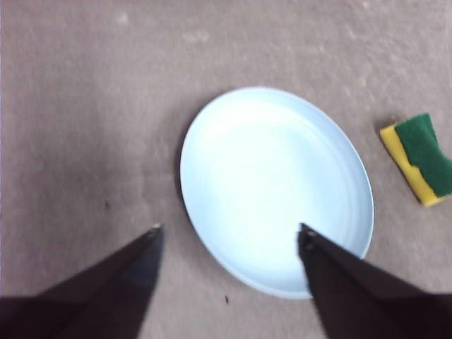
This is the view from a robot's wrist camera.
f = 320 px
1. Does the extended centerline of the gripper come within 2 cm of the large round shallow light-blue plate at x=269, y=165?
No.
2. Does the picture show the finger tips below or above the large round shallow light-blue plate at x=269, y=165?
Below.
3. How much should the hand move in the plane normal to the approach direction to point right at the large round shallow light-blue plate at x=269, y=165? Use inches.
Right by 1.5 in / down by 1.6 in.
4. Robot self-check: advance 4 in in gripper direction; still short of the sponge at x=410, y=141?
Yes.
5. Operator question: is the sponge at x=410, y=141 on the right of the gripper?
Yes.
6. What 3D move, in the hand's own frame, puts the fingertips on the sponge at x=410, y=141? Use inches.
Right by 8.5 in / down by 1.3 in / forward by 10.8 in.
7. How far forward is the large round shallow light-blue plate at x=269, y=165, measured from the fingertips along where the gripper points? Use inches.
8.2 in.
